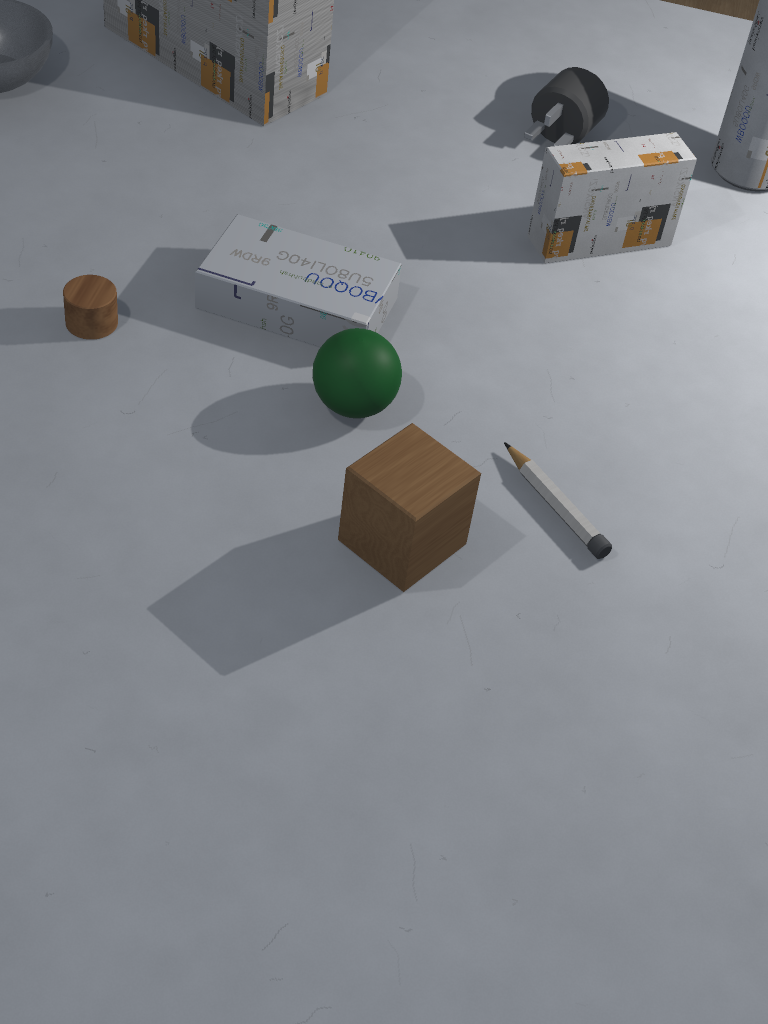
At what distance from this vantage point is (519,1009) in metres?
0.60

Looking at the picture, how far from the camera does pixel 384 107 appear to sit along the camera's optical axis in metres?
1.03

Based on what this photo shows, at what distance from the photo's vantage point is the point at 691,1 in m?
2.48

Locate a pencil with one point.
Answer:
(561, 504)

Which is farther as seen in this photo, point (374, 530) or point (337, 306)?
point (337, 306)

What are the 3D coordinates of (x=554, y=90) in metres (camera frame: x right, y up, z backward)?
(0.113, 0.279, -0.990)

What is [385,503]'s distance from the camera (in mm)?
710

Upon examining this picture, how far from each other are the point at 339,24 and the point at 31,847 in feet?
2.27

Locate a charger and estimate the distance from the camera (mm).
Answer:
(568, 107), 991 mm

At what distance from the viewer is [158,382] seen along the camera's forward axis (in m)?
0.82

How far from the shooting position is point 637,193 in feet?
2.98

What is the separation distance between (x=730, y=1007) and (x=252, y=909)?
7.87 inches

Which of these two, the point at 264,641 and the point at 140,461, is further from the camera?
the point at 140,461

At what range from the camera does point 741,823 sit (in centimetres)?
67.0

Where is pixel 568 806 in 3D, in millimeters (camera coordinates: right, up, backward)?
(82, -132, -667)

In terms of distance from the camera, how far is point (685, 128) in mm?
1045

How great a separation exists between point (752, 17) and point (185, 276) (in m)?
1.86

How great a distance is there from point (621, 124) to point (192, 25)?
0.989 feet

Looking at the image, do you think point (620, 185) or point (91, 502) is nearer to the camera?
point (91, 502)
